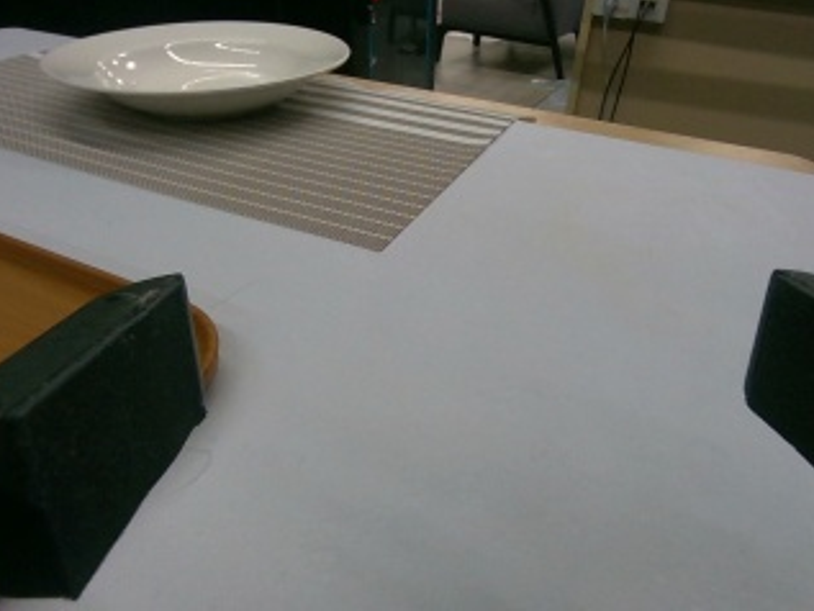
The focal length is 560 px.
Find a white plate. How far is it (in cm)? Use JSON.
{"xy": [191, 68], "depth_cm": 46.1}
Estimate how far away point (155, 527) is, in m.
0.15
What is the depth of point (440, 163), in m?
0.35
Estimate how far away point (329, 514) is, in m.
0.15
